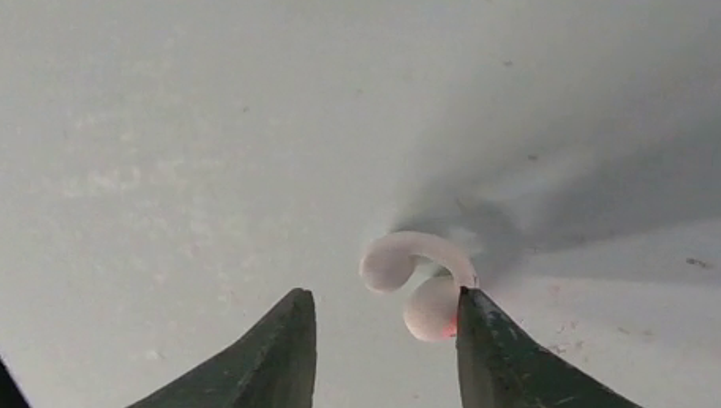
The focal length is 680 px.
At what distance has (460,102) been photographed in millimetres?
139

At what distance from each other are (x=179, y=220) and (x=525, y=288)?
90 millimetres

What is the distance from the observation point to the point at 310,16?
0.140m

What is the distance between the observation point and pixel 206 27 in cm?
14.9

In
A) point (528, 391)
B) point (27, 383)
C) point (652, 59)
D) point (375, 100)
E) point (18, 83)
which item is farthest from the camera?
point (27, 383)

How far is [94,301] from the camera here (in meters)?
0.206

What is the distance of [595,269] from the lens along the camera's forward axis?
14.9cm

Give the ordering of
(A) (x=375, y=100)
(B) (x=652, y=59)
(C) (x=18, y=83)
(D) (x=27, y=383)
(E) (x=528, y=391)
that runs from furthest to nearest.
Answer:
(D) (x=27, y=383) > (C) (x=18, y=83) > (A) (x=375, y=100) > (B) (x=652, y=59) > (E) (x=528, y=391)

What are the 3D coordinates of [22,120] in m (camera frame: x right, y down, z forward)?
(-0.087, -0.021, 0.178)

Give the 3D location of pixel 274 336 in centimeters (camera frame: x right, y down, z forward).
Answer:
(-1.4, 2.1, 11.0)

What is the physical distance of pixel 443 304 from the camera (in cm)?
16.0

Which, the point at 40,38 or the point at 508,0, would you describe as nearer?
the point at 508,0

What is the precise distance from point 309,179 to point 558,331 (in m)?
0.069

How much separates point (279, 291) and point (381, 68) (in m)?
0.070

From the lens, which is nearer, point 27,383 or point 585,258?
point 585,258

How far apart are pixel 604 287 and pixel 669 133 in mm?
39

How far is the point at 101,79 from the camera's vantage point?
0.165 metres

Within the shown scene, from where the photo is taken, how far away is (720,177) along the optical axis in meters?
0.130

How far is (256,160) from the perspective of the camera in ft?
0.532

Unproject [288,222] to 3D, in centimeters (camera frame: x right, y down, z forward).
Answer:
(-1.7, 0.5, 16.8)

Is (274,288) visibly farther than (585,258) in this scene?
Yes

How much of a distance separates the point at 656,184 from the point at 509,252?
35mm
